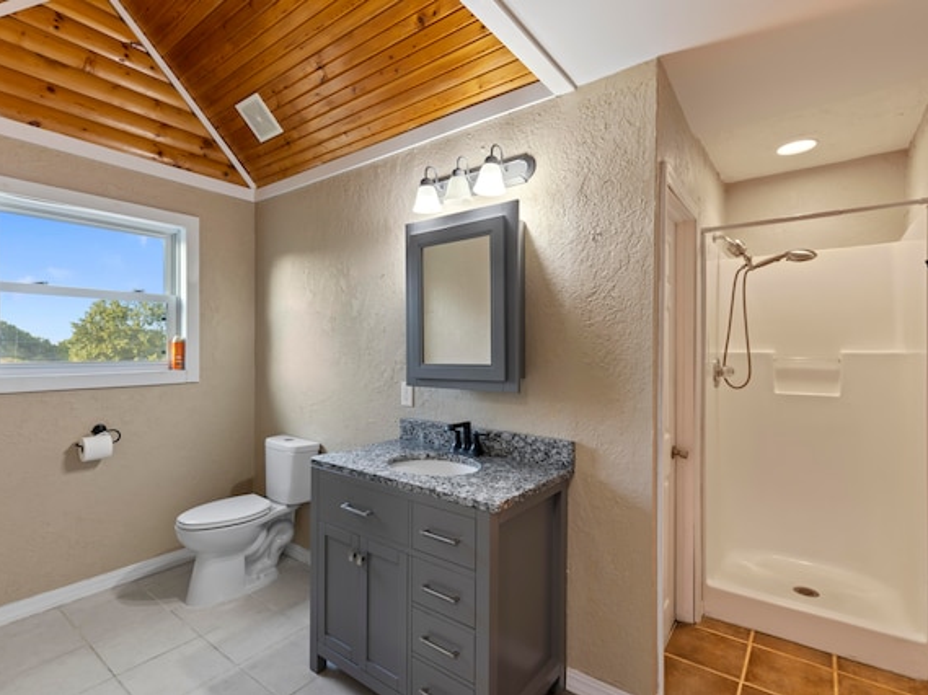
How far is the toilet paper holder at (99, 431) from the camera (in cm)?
254.6
